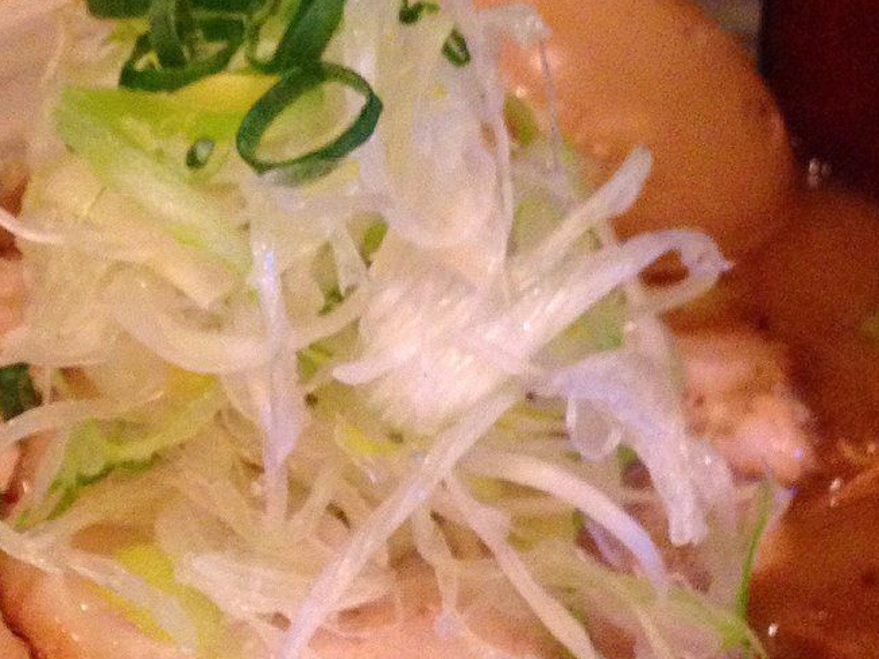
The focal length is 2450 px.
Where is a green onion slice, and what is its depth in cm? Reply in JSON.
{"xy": [290, 100], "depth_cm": 26.2}
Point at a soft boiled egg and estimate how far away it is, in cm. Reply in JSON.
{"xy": [650, 95], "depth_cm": 31.8}
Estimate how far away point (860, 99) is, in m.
0.319
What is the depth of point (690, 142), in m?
0.318
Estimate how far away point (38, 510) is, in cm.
26.3
